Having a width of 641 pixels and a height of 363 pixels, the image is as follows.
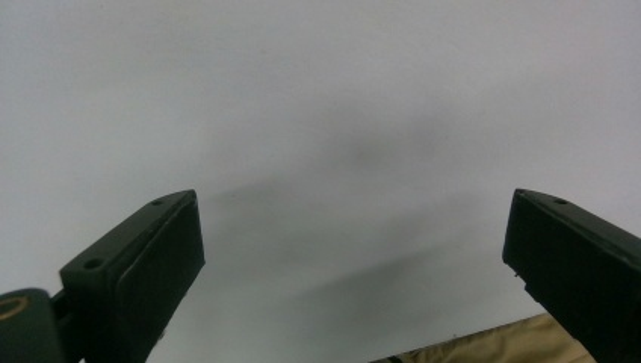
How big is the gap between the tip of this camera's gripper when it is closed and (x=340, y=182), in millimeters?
26

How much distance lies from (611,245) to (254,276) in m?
0.121

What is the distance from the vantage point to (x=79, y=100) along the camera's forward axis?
0.121 metres

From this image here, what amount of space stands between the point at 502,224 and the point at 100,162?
0.174 metres

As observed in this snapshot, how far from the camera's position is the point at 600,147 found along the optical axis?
14.8 centimetres

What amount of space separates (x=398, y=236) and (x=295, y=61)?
0.284ft

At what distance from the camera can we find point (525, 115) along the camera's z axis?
14.1 centimetres

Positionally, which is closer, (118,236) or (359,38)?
(118,236)

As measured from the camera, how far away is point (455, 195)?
0.478ft

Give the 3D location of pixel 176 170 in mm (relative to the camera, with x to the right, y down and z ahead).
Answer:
(-58, -5, 131)

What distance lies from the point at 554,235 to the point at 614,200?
113 millimetres

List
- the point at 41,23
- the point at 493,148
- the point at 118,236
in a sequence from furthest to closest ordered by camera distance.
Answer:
the point at 493,148
the point at 41,23
the point at 118,236

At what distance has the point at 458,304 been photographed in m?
0.159

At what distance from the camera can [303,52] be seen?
0.126 metres

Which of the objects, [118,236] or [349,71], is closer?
[118,236]

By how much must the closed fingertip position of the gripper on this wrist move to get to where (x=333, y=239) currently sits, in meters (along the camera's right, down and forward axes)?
(-0.004, 0.018, 0.031)

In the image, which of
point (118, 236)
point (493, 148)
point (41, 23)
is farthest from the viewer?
point (493, 148)

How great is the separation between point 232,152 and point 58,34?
0.237 feet

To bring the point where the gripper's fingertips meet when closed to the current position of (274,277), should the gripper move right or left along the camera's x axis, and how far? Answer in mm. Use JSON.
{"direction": "left", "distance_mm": 30}

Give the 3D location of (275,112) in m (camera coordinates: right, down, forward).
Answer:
(-0.018, -0.027, 0.130)

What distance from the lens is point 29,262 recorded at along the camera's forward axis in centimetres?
13.3

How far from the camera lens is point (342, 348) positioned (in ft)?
0.518

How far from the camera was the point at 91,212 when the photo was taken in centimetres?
13.1

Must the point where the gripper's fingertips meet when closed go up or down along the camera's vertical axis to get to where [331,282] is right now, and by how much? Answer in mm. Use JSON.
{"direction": "down", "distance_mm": 38}

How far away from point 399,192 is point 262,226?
6.1 centimetres

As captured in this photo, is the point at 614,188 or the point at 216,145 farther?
the point at 614,188

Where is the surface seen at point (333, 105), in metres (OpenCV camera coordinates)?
(0.005, -0.031, 0.131)
